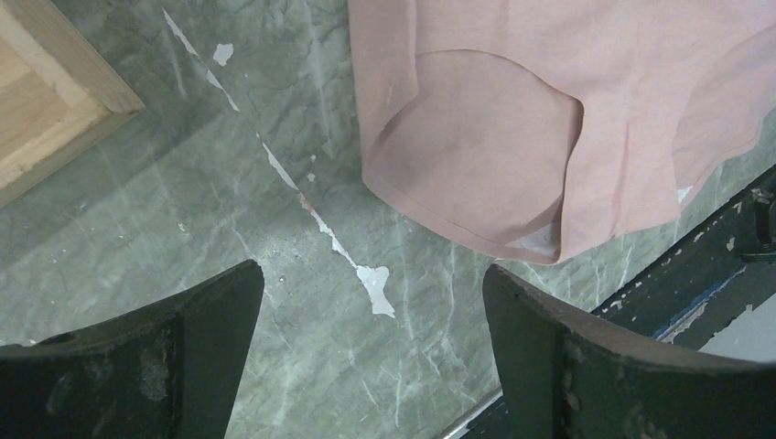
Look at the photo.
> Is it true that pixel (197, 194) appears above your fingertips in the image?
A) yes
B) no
A)
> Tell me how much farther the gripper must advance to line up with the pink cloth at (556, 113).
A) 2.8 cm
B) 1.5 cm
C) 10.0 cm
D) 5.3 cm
C)
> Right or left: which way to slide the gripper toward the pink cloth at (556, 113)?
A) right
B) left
A)
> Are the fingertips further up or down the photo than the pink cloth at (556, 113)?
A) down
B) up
A)
